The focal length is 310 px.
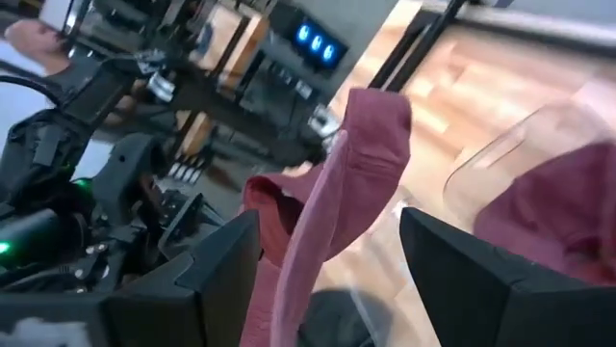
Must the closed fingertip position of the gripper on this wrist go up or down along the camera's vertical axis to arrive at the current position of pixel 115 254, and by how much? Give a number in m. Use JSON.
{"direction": "down", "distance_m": 0.046}

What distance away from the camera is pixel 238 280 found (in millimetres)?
80

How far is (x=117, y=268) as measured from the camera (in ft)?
0.789

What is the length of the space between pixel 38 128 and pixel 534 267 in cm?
35.9

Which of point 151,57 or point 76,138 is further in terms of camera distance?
point 151,57

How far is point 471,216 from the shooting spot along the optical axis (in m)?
0.476

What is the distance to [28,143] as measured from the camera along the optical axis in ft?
0.884

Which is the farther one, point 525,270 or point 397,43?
point 397,43

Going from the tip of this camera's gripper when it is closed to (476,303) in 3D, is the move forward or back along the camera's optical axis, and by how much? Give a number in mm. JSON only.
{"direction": "back", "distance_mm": 42}

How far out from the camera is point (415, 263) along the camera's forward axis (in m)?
0.095

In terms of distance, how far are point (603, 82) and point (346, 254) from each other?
1.556 ft

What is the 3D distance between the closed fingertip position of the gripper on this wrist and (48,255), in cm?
25.1

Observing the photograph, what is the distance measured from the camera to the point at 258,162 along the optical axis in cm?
191.8

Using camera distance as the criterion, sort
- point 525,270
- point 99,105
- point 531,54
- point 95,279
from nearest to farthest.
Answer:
point 525,270 → point 95,279 → point 99,105 → point 531,54

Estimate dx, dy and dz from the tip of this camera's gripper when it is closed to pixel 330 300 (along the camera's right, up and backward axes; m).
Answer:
(0.036, -0.223, -0.484)

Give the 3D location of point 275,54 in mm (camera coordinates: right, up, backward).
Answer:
(-201, 782, -2069)

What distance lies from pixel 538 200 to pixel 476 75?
0.864 ft

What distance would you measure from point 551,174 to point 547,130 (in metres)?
0.109

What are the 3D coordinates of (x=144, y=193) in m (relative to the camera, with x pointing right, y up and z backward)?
(-0.127, -0.016, -0.246)

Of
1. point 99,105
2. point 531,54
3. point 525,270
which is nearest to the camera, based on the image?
point 525,270

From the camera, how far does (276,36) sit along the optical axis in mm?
2165

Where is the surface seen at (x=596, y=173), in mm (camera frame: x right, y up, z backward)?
(298, 0, -317)

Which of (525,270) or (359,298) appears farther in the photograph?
(359,298)

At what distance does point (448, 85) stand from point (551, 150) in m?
0.214

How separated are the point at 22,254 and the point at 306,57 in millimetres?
2224

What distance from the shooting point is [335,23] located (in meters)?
2.641

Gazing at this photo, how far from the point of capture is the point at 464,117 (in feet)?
1.760
